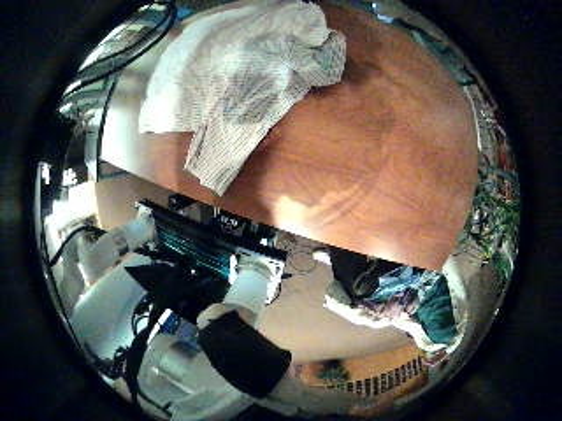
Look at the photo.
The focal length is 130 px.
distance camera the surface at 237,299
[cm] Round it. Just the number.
23

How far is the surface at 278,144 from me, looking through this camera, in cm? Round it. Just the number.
19

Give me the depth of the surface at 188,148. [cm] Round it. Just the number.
21

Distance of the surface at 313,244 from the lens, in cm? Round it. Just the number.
105

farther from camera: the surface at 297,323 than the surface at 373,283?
Yep.

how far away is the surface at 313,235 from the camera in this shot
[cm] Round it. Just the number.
22

